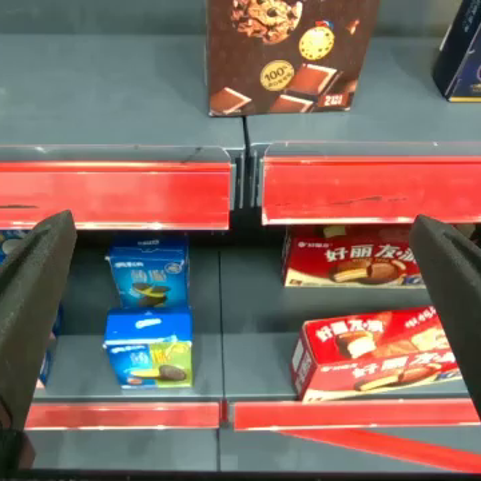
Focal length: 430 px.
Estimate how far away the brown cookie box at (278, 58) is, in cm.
26.0
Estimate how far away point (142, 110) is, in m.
0.285
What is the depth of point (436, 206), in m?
0.277
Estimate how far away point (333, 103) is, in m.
0.282
